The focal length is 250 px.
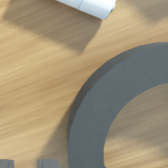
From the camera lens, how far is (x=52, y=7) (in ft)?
0.462

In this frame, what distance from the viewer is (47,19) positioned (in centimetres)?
14.1

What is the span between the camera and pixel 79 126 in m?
0.129

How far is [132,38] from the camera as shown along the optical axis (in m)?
0.148

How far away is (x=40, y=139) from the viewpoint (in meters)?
0.154

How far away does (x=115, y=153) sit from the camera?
16.0cm

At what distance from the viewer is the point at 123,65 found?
0.413ft

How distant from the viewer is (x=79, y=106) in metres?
0.128

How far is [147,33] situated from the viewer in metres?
0.149

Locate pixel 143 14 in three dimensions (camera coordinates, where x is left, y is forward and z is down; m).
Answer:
(-0.033, 0.146, -0.039)
